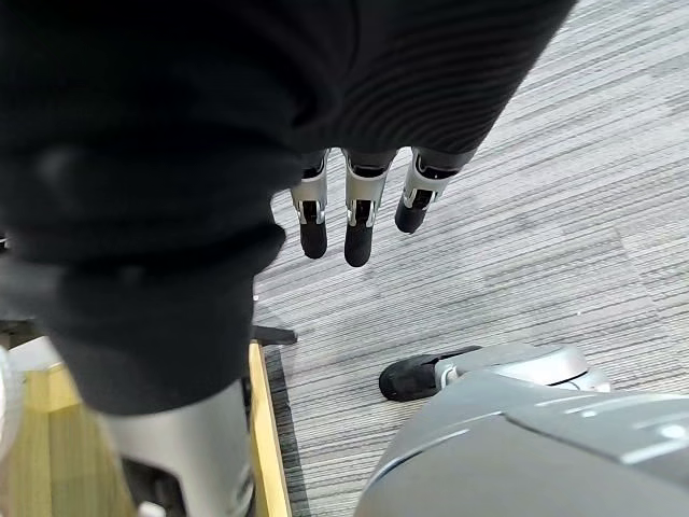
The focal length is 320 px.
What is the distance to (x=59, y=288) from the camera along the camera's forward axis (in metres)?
0.043

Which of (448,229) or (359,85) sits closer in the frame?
(359,85)

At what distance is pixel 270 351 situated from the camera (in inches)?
24.18

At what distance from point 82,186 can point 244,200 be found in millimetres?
21

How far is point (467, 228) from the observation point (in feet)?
1.776

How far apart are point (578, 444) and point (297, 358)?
21.11 inches

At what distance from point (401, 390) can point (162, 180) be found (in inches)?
20.82

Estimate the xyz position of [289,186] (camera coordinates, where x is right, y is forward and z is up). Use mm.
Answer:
(-9, 63, 16)

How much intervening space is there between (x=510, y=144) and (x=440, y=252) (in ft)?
0.711

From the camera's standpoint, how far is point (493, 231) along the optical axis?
52.8 centimetres

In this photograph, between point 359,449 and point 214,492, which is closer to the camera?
point 214,492

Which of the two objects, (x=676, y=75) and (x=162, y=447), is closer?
(x=162, y=447)

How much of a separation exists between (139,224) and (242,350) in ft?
0.104

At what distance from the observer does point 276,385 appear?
0.599 meters

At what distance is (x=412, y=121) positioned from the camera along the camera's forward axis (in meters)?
0.074

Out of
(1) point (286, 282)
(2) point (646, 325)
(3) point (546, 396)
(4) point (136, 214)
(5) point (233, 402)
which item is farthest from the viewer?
(1) point (286, 282)

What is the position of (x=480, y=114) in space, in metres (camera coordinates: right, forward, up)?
(0.035, 0.078, 0.037)

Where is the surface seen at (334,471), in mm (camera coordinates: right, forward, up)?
(-2, 535, -332)

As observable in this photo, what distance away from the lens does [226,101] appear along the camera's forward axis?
0.042 meters

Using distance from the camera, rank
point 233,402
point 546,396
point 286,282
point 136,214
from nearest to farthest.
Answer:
1. point 136,214
2. point 233,402
3. point 546,396
4. point 286,282

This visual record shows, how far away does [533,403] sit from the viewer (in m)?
0.129

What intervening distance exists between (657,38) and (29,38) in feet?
2.625

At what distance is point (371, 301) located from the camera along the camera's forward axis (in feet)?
1.867
